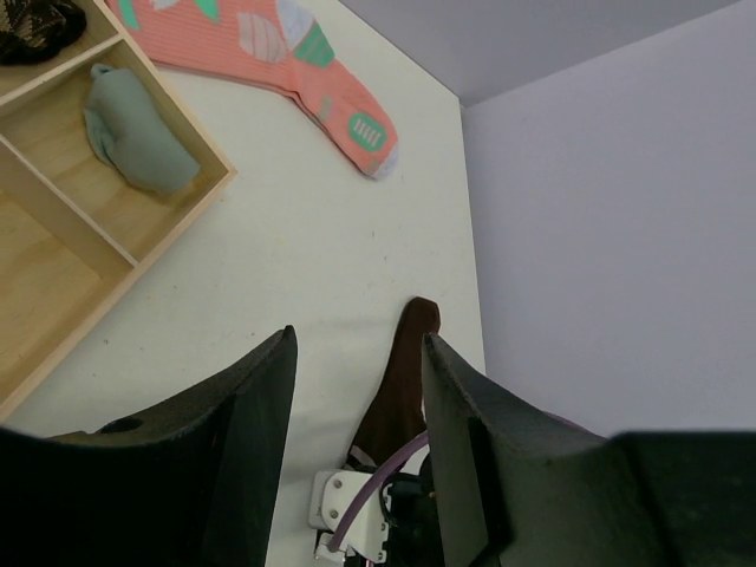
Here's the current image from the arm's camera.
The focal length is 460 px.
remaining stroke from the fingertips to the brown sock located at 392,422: 13.9 cm
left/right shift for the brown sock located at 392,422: 2.3 cm right
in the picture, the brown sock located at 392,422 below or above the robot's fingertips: below
